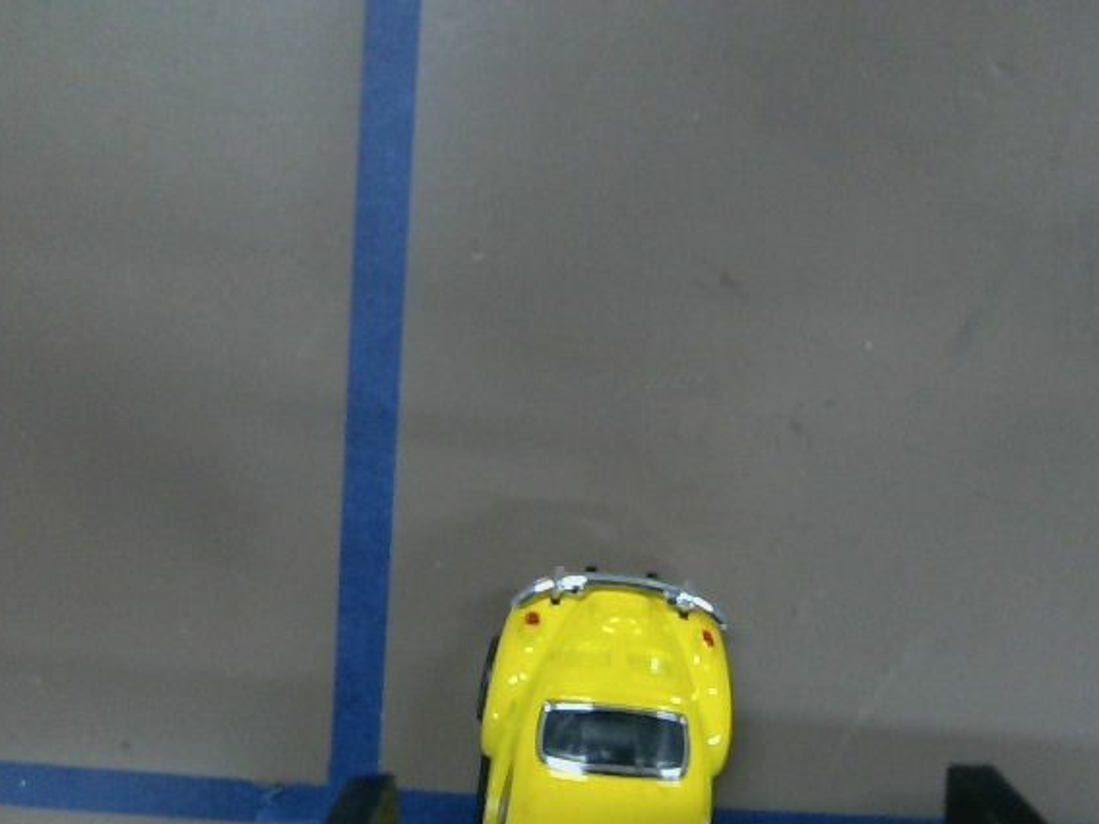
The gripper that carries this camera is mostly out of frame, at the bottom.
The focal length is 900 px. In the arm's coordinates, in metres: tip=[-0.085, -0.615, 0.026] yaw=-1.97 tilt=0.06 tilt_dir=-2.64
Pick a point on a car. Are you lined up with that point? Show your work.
Car: pixel (605, 698)
Where the gripper would land: (667, 796)
Error right in the picture ≈ -0.011 m
Error up in the picture ≈ 0.017 m
Picture right, in the arm's axes = (cos(yaw), sin(yaw)) = (cos(-1.97), sin(-1.97)) = (-0.389, -0.921)
Picture up, in the arm's axes = (-sin(yaw), cos(yaw)) = (0.921, -0.389)
Move = error right × picture right + error up × picture up = -0.011 × (-0.389, -0.921) + 0.017 × (0.921, -0.389) = (0.020, 0.004) m
Target = tip + move = (-0.085, -0.615) + (0.020, 0.004) = (-0.065, -0.611) m
Distance to move = √(0.020² + 0.004²) = 0.02040 m
Lined up (within 0.02 m)? 0.02040 ≥ 0.02, so no
